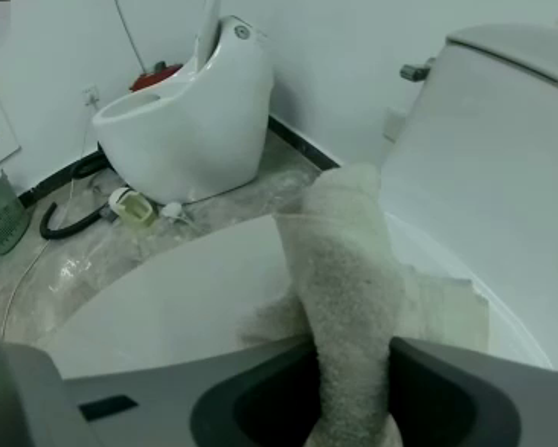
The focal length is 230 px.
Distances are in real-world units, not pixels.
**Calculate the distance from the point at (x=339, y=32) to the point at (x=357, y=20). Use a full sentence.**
The straight-line distance between the point at (x=339, y=32) and the point at (x=357, y=20) is 9.7 cm.

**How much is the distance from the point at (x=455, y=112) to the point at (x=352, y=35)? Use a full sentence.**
From the point at (x=455, y=112) to the point at (x=352, y=35) it is 64.1 cm.

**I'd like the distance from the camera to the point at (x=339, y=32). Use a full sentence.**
The point at (x=339, y=32) lies at roughly 62.5 cm from the camera.

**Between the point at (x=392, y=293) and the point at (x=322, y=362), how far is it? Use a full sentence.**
The point at (x=392, y=293) lies at a distance from the point at (x=322, y=362) of about 4.2 cm.

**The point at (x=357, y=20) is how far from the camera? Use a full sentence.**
The point at (x=357, y=20) appears at a camera distance of 53.7 cm.

